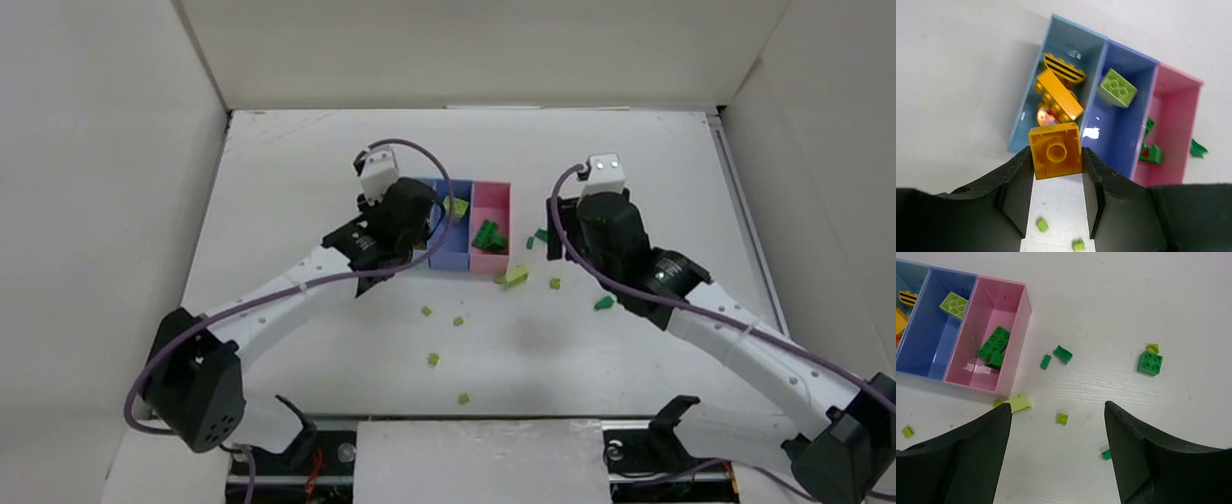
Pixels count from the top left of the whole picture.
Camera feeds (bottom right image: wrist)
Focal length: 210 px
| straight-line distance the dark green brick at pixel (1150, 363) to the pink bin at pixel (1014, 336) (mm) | 221 |
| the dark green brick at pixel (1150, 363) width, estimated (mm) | 35 |
